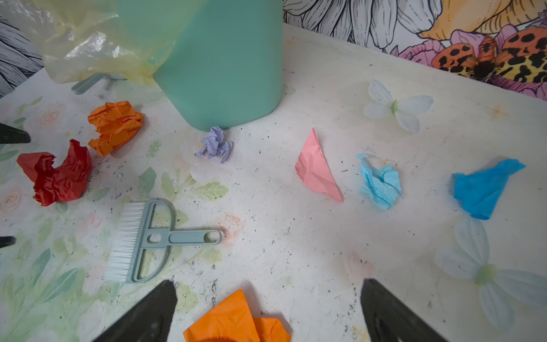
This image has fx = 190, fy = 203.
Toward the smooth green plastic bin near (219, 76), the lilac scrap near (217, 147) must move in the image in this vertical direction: up.
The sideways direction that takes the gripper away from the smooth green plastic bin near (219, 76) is right.
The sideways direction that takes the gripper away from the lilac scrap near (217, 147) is right.
